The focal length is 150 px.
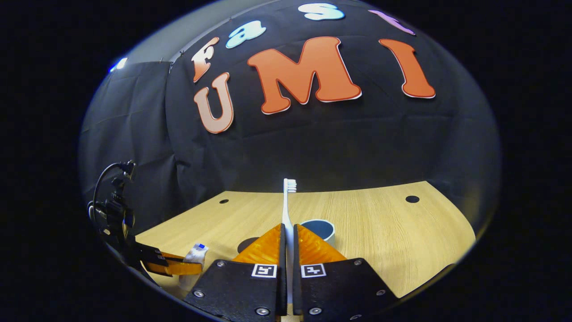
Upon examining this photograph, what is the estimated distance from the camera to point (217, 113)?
23.62 inches

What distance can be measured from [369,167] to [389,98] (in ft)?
0.950

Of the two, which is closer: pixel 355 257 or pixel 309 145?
pixel 355 257

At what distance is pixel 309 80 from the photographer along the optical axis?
399mm

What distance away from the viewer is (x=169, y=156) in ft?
2.182

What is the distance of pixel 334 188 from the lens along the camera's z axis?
55.5 cm

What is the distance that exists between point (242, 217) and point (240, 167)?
0.987 ft

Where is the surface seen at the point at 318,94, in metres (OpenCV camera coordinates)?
(0.106, -0.267, 0.415)

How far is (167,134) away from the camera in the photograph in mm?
663

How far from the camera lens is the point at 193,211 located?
0.577 m

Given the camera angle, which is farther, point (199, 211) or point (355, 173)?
point (199, 211)

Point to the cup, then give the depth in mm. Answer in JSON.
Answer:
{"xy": [318, 229], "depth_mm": 264}

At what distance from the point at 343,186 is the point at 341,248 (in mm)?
326

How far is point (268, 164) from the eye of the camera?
0.621 meters

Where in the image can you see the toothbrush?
(287, 218)

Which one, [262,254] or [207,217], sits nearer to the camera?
[262,254]

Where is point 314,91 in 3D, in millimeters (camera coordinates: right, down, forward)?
(92, -281, 416)

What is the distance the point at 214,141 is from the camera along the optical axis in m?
0.689

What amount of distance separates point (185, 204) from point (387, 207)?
3.195 ft
